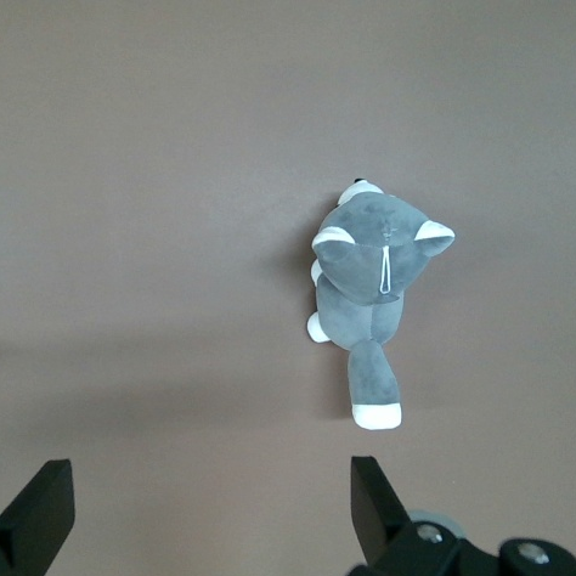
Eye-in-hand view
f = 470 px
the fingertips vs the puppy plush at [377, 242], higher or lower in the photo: lower
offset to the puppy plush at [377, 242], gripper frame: right by 142 mm; up by 75 mm; forward by 297 mm
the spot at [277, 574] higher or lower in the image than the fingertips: lower
